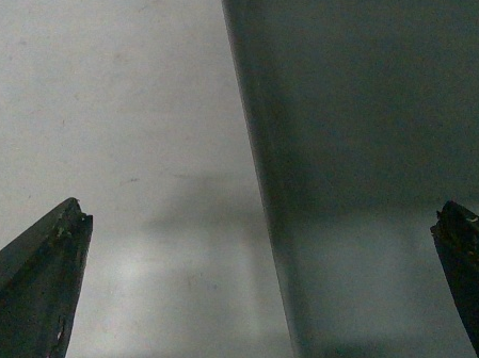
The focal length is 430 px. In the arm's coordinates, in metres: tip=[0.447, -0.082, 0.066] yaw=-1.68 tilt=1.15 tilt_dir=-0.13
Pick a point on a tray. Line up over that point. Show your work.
Tray: at (409, 121)
Where the gripper would land: (253, 250)
Offset right in the picture ≈ 0.056 m
Offset up in the picture ≈ 0.043 m
Picture right, in the arm's axes = (cos(yaw), sin(yaw)) = (cos(-1.68), sin(-1.68)) = (-0.109, -0.994)
Picture up, in the arm's axes = (-sin(yaw), cos(yaw)) = (0.994, -0.109)
Move = offset right × picture right + offset up × picture up = 0.056 × (-0.109, -0.994) + 0.043 × (0.994, -0.109) = (0.037, -0.060) m
New position = tip + move = (0.447, -0.082) + (0.037, -0.060) = (0.484, -0.142) m
Length of the move = √(0.037² + (-0.060)²) = 0.070 m
Lined up before moving (within 0.02 m)? 0.070 ≥ 0.02, so no
